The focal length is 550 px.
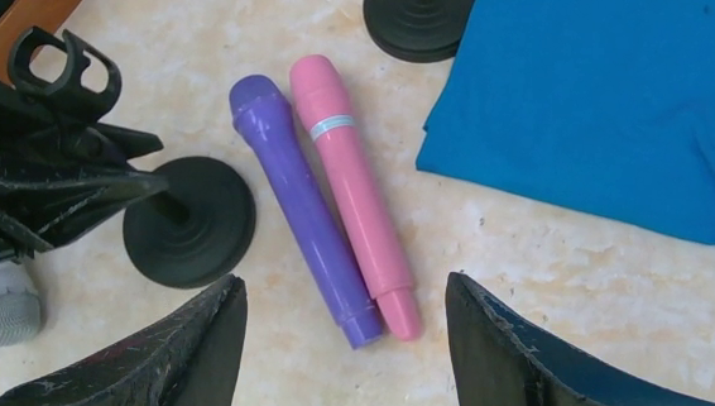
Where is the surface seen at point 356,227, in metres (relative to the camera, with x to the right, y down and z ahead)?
(0.000, 0.018, 0.401)

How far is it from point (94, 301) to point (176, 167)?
132mm

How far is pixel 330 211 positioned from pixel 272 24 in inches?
8.04

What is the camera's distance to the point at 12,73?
0.931 ft

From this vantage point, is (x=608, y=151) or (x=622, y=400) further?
(x=608, y=151)

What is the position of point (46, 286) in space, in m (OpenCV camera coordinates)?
(-0.269, 0.072, 0.470)

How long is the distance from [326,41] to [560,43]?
199 mm

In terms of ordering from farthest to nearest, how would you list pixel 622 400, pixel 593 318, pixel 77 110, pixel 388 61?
pixel 388 61
pixel 593 318
pixel 77 110
pixel 622 400

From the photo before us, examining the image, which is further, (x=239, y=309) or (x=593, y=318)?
(x=593, y=318)

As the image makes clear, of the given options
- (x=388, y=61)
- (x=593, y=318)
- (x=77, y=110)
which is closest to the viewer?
(x=77, y=110)

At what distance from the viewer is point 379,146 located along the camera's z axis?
45.1cm

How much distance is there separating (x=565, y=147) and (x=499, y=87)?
0.069 metres

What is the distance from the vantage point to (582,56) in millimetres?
420

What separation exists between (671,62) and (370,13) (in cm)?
24.3

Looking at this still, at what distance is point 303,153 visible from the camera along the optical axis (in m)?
0.433

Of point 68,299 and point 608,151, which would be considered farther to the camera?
point 68,299

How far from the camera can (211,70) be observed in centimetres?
50.7

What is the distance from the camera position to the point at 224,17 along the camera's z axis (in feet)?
1.717

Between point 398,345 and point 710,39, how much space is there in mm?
326

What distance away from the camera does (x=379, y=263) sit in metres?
0.390

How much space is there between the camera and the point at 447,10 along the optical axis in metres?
0.456

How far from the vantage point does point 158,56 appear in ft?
1.719

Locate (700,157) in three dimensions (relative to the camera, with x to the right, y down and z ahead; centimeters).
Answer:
(23.8, -3.2, 37.4)
